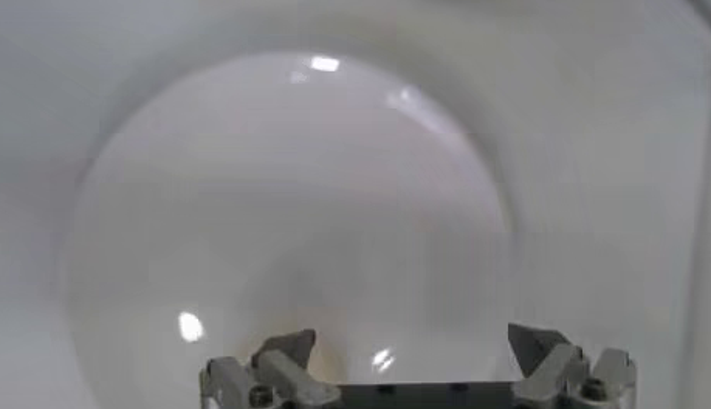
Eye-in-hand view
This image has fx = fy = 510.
Operator: How far off is the plate at (288, 213) from whoever took this picture? Measure in metres.
Robot: I'd estimate 0.384m.
Operator: How far off is the spot at pixel (151, 168) from whoever took this picture? Measure in metres.
Robot: I'd estimate 0.362m.
Operator: How far off is the spot at pixel (273, 62) from whoever took this picture? Measure in metres.
Robot: I'd estimate 0.369m.
Operator: How far off is the spot at pixel (663, 389) from whoever took this picture? Measure in metres.
Robot: I'd estimate 0.416m.
Operator: How far off is the spot at pixel (369, 220) from whoever took this picture? Measure in metres.
Robot: I'd estimate 0.390m.
Operator: How far off is the spot at pixel (559, 138) from whoever took this picture? Measure in metres.
Robot: I'd estimate 0.420m.
Operator: What distance separates the spot at pixel (505, 287) from the camera? Measure in metres.
Robot: Roughly 0.388m from the viewpoint.
Operator: What's the depth to the spot at pixel (705, 312)? Measure in metres.
Robot: I'd say 0.414m.
